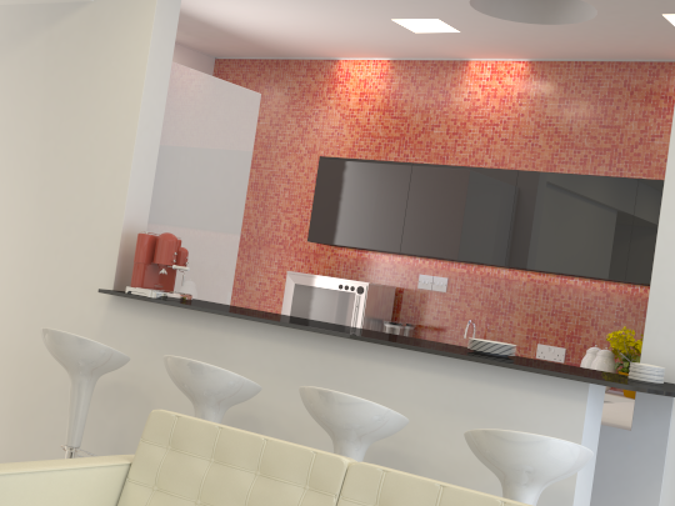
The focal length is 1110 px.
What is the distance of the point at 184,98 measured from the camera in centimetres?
628

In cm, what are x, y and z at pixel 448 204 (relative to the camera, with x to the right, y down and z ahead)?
(77, -34, 783)

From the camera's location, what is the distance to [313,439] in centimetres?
498

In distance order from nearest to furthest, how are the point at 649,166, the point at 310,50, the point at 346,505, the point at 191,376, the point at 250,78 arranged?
the point at 346,505 → the point at 191,376 → the point at 649,166 → the point at 310,50 → the point at 250,78

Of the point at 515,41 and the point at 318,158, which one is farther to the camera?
the point at 318,158

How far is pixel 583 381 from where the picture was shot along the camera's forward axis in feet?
14.0

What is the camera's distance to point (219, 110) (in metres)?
6.56

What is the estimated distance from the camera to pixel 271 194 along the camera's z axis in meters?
9.08

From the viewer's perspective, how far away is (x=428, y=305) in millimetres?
8237

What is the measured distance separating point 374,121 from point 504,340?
78.5 inches

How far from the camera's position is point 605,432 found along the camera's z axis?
4.94m

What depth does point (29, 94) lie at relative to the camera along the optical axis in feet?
20.4

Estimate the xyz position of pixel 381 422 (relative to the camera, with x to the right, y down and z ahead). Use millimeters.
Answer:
(168, 654, 4306)

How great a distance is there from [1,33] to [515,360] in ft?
11.9

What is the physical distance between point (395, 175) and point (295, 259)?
1269 mm

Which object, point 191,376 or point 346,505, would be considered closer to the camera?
point 346,505

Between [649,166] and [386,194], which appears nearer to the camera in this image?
[649,166]

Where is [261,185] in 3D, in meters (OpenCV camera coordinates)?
(-0.63, -0.56, 9.14)

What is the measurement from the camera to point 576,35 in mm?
7145

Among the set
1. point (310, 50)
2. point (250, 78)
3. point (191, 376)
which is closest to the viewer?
point (191, 376)

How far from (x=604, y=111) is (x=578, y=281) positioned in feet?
3.84

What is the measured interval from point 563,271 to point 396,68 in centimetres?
222

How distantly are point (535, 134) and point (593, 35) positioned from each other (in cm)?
101
